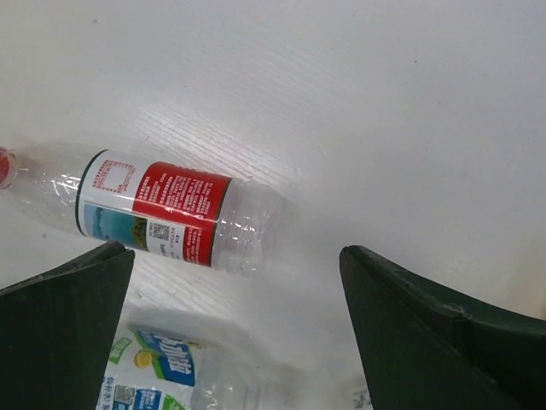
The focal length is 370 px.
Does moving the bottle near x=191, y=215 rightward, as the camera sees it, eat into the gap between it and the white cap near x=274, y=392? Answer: yes
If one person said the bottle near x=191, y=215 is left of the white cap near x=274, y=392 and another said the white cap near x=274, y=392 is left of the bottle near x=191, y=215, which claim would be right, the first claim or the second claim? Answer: the first claim
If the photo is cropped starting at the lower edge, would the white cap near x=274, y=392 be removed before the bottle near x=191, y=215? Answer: yes
